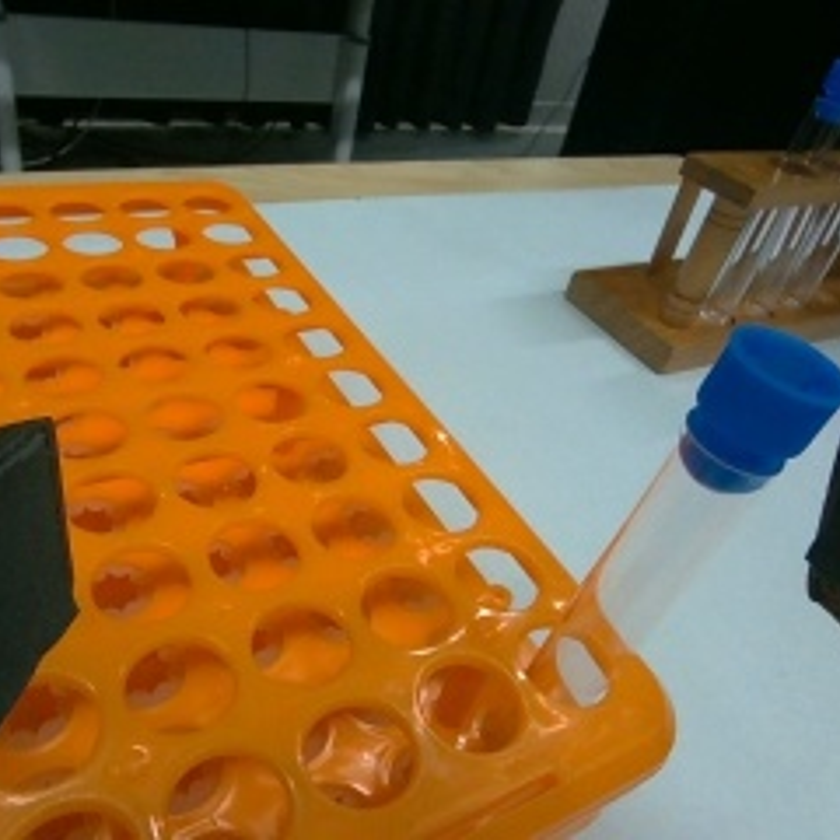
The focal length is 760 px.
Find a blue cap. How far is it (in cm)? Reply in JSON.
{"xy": [771, 393], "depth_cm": 9.3}
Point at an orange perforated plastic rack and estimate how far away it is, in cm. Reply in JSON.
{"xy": [281, 691], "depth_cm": 12.9}
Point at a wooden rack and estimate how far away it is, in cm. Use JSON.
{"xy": [638, 299], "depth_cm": 34.8}
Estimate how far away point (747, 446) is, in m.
0.10
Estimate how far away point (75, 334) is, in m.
0.20
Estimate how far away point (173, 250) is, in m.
0.24
